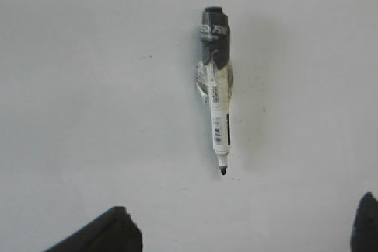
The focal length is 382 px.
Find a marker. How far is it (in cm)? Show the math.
Pixel: (215, 87)
Edges: (214, 6), (214, 151)
Span in the image = 151 - 6 = 145 px
Real span ≈ 11.0 cm
Distance from the camera = focal length · real span / span in the image = 382 · 11.0 / 145 = 29.0 cm
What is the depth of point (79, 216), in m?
0.34
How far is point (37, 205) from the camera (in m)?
0.33
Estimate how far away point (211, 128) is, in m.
0.30
